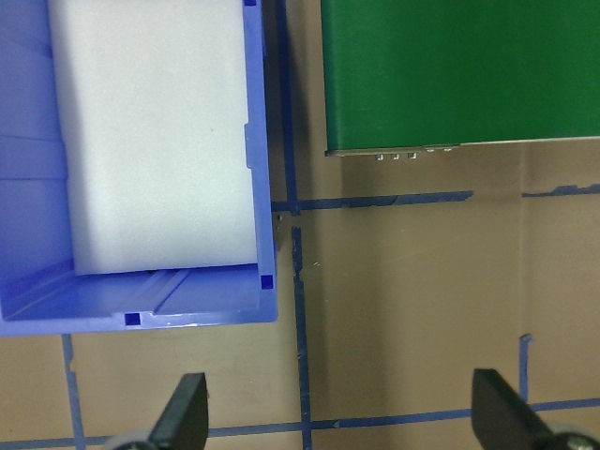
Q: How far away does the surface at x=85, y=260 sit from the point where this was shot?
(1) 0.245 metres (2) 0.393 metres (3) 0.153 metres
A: (2)
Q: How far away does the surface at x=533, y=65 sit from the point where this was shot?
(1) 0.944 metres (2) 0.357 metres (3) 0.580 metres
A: (2)
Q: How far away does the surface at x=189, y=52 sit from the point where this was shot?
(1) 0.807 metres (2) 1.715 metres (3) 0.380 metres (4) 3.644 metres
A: (3)
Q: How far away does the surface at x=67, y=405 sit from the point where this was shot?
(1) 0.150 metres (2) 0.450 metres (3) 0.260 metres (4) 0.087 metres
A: (2)
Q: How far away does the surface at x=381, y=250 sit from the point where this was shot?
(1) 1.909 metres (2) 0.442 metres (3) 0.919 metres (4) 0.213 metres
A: (2)
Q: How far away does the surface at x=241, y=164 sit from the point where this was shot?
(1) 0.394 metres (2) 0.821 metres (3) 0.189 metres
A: (1)
